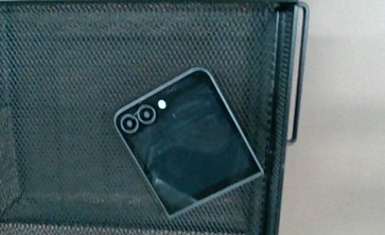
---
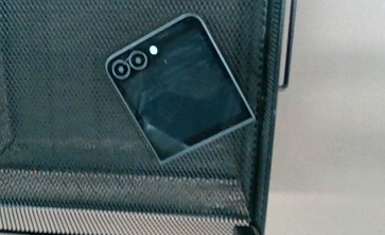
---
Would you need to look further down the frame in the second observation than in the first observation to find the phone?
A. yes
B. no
B
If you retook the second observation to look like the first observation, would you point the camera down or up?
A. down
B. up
B
